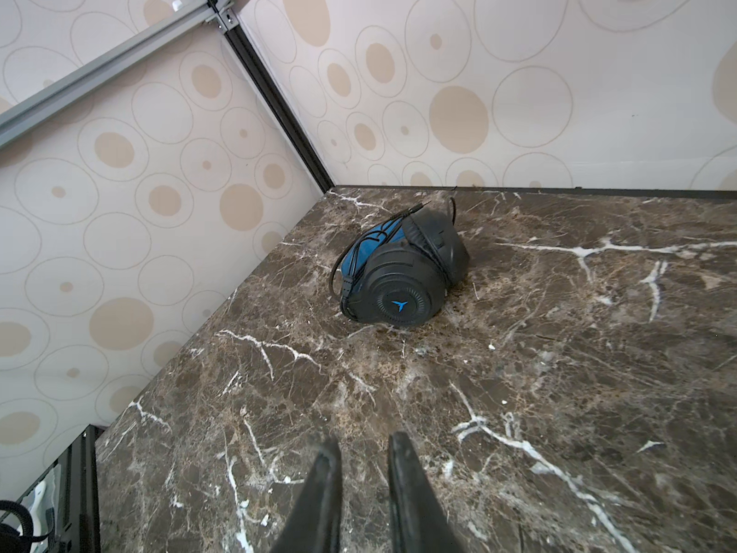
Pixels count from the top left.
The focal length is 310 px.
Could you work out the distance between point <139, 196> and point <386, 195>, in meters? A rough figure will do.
Roughly 0.49m in a straight line.
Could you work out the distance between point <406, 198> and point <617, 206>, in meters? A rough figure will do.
Roughly 0.33m in a straight line.
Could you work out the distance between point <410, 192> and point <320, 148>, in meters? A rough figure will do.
Roughly 0.31m in a straight line.
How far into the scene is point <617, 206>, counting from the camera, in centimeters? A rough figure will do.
It's 37cm away.
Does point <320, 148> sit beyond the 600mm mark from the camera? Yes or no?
Yes
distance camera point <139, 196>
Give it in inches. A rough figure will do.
The depth is 24in.
